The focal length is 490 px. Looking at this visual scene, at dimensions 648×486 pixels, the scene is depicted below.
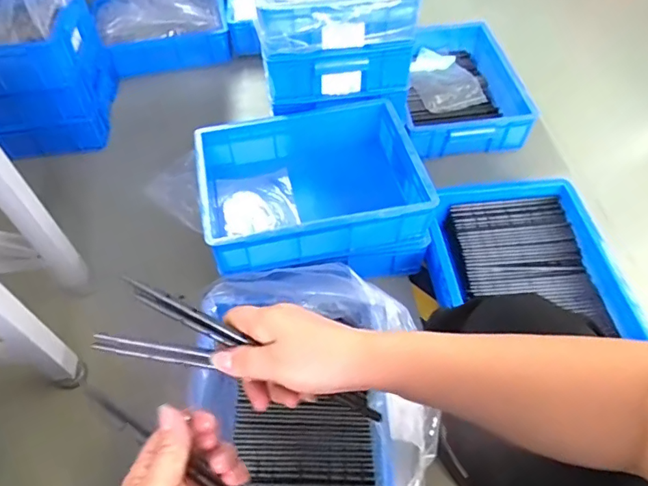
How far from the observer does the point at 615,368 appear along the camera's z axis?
342 mm

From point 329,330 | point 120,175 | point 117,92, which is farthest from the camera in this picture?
point 117,92

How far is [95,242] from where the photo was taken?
3.737 ft

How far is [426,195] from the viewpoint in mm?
886

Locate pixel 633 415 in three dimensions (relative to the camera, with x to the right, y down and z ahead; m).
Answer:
(0.196, 0.109, 0.323)

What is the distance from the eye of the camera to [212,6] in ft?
5.019

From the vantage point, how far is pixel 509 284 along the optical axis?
0.955 meters

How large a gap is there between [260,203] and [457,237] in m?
0.405

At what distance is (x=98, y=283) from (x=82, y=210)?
6.86 inches

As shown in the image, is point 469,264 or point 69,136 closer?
point 469,264

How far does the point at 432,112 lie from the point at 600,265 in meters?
0.569

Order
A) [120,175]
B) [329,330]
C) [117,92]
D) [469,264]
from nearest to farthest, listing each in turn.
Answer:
[329,330] < [469,264] < [120,175] < [117,92]

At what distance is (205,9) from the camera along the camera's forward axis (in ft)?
4.946

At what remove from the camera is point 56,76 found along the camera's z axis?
1098 mm

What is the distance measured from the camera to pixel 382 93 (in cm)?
109.0

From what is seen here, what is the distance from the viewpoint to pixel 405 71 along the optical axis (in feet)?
3.445

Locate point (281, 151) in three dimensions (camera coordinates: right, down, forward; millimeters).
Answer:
(-92, -199, 1064)

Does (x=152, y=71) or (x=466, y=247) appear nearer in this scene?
(x=466, y=247)

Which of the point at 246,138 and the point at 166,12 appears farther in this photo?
the point at 166,12

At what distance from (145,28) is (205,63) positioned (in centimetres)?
19.6

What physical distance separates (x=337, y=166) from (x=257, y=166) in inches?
6.96

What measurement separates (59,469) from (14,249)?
388mm

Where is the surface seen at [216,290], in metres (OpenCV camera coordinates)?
(-0.191, 0.084, 0.863)
